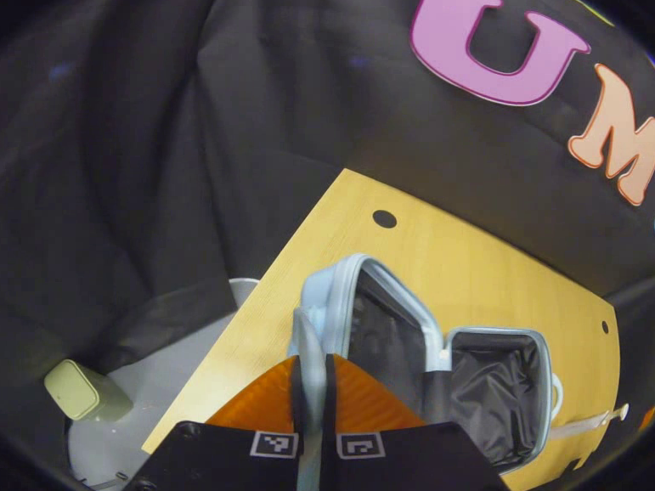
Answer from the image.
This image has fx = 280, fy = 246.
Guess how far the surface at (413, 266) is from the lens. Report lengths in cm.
49.5 cm.
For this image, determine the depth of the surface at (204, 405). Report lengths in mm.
Its depth is about 255 mm.
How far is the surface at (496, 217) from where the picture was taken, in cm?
Estimated at 56.5 cm.
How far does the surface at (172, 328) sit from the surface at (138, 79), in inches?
Just about 33.1 in.
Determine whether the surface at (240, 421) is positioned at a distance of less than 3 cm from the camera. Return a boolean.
false
